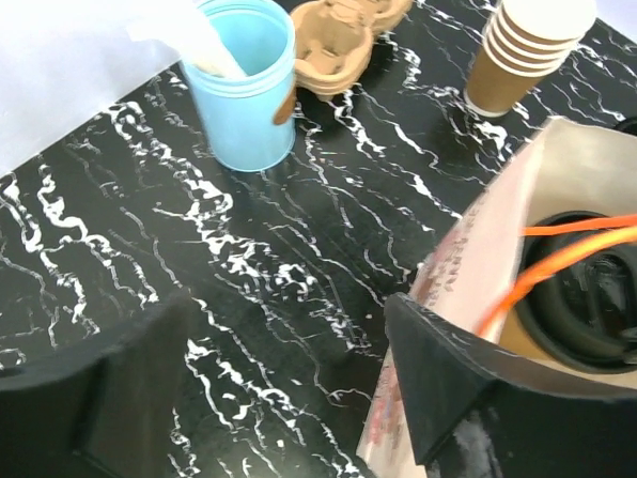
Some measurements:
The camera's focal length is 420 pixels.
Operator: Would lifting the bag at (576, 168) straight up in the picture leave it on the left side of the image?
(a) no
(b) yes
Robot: (a)
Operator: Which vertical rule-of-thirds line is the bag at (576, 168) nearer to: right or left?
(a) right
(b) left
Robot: (a)
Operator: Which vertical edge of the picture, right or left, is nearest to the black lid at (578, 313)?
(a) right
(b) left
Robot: (a)
